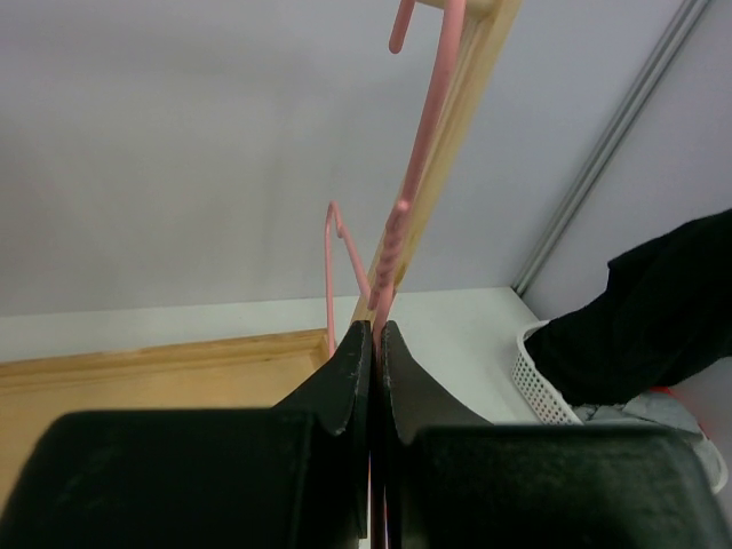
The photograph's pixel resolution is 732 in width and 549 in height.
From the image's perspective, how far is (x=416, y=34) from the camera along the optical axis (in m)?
0.61

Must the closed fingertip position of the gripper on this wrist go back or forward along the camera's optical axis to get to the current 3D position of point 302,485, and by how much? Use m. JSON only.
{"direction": "back", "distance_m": 0.112}

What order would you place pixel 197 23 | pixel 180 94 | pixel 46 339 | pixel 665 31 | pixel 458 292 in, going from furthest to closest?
pixel 458 292 > pixel 665 31 > pixel 46 339 > pixel 180 94 > pixel 197 23

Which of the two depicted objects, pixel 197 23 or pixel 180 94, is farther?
pixel 180 94

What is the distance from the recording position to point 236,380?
2.184 ft

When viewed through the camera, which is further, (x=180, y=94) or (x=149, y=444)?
(x=180, y=94)

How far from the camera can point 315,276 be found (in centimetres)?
82.9

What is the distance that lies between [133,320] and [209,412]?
0.77 metres

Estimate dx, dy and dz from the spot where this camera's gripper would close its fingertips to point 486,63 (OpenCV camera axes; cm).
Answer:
(9.4, -19.4, 21.8)

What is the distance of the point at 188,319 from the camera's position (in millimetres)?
738

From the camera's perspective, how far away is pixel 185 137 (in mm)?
581

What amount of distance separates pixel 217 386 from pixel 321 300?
278 mm

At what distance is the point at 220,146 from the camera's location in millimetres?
607

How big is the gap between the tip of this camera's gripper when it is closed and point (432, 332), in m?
0.76

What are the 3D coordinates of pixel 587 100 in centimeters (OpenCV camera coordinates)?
(38.9, -31.6, 79.9)

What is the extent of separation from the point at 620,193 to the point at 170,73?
81.2 centimetres

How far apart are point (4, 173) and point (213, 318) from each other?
34.5 centimetres

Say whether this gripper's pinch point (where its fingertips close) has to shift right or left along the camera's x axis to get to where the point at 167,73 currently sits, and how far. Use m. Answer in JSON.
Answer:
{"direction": "left", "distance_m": 0.243}

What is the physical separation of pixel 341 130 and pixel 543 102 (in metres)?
0.37

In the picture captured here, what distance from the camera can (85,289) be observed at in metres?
0.67

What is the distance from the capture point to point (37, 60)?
0.47 metres

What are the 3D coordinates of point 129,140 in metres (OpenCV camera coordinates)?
(-0.304, -0.170, 0.557)

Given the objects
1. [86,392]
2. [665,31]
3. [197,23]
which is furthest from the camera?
[665,31]

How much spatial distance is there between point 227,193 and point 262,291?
21.0 centimetres

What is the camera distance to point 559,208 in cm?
96.8

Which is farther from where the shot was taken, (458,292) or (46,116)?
(458,292)

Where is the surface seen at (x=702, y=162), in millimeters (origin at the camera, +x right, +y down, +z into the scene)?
(557, -189, 744)
